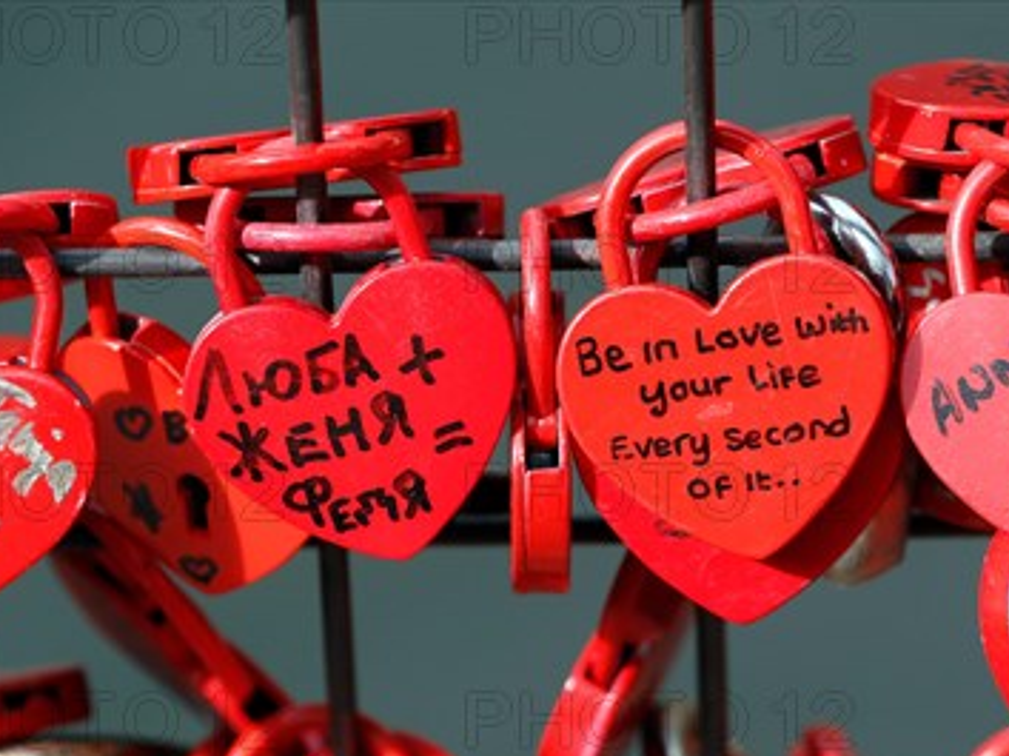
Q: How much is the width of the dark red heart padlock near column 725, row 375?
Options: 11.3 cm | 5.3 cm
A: 5.3 cm
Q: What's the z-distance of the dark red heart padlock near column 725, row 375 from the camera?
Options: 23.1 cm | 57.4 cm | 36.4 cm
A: 57.4 cm
